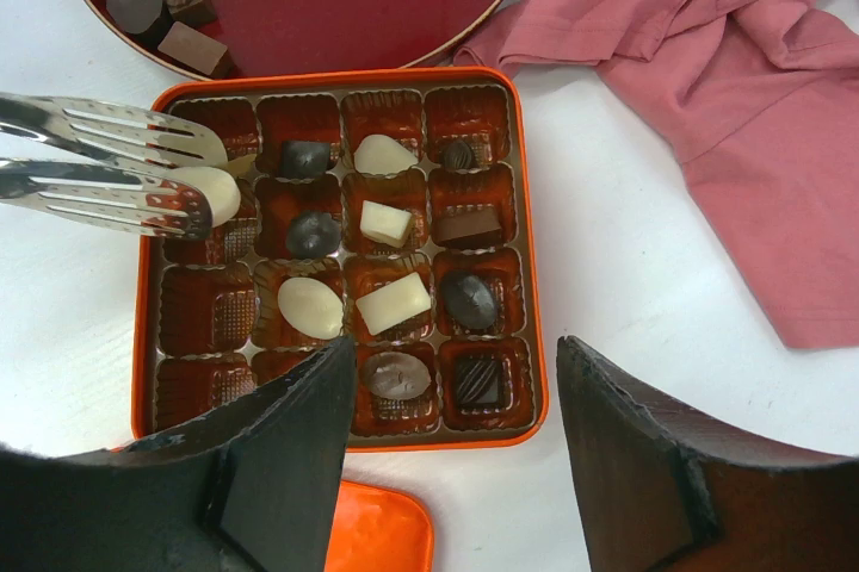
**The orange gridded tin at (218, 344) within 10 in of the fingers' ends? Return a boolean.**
True

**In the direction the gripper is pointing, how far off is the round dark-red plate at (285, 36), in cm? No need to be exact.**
24 cm

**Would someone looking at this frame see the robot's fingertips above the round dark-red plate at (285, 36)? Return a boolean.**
False

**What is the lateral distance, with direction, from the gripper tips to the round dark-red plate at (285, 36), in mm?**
Left: 106 mm

